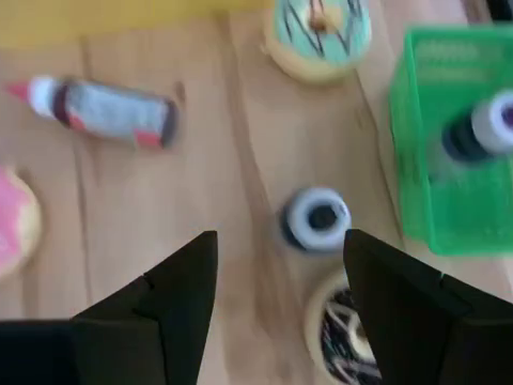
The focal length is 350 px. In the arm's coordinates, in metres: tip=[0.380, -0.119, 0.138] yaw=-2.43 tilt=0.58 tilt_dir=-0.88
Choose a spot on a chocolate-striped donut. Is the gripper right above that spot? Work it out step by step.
Chocolate-striped donut: pixel (345, 332)
Going straight down, the gripper lands at: (266, 258)
Gap right in the image ≈ 0.049 m
Gap up in the image ≈ -0.046 m
Image right, in the arm's axes = (cos(yaw), sin(yaw)) = (cos(-2.43), sin(-2.43)) = (-0.757, -0.653)
Image up, in the arm's axes = (-sin(yaw), cos(yaw)) = (0.653, -0.757)
Move = gap right × image right + gap up × image up = 0.049 × (-0.757, -0.653) + (-0.046) × (0.653, -0.757) = (-0.067, 0.003) m
Target = tip + move = (0.380, -0.119) + (-0.067, 0.003) = (0.313, -0.116) m
Distance to move = √((-0.067)² + 0.003²) = 0.067 m
Lined up (within 0.02 m)? 0.067 ≥ 0.02, so no
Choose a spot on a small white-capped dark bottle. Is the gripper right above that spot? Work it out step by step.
Small white-capped dark bottle: pixel (316, 218)
Going straight down, the gripper lands at: (266, 258)
Gap right in the image ≈ 0.018 m
Gap up in the image ≈ 0.016 m
Image right, in the arm's axes = (cos(yaw), sin(yaw)) = (cos(-2.43), sin(-2.43)) = (-0.757, -0.653)
Image up, in the arm's axes = (-sin(yaw), cos(yaw)) = (0.653, -0.757)
Move = gap right × image right + gap up × image up = 0.018 × (-0.757, -0.653) + 0.016 × (0.653, -0.757) = (-0.003, -0.024) m
Target = tip + move = (0.380, -0.119) + (-0.003, -0.024) = (0.377, -0.143) m
Distance to move = √((-0.003)² + (-0.024)²) = 0.024 m
Lined up (within 0.02 m)? 0.024 ≥ 0.02, so no
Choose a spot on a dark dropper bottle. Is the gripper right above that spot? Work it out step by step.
Dark dropper bottle: pixel (498, 122)
Going straight down, the gripper lands at: (266, 258)
Gap right in the image ≈ 0.116 m
Gap up in the image ≈ 0.067 m
Image right, in the arm's axes = (cos(yaw), sin(yaw)) = (cos(-2.43), sin(-2.43)) = (-0.757, -0.653)
Image up, in the arm's axes = (-sin(yaw), cos(yaw)) = (0.653, -0.757)
Move = gap right × image right + gap up × image up = 0.116 × (-0.757, -0.653) + 0.067 × (0.653, -0.757) = (-0.044, -0.126) m
Target = tip + move = (0.380, -0.119) + (-0.044, -0.126) = (0.336, -0.245) m
Distance to move = √((-0.044)² + (-0.126)²) = 0.133 m
Lined up (within 0.02 m)? 0.133 ≥ 0.02, so no
